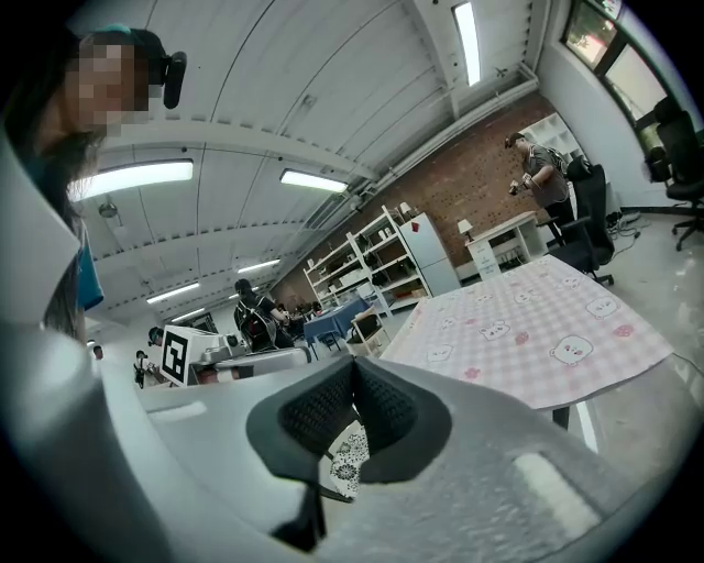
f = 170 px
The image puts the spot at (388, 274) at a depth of 3.69 meters.
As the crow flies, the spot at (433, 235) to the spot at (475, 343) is 2.50 meters.
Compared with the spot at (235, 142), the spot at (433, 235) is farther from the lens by 1.41 meters.
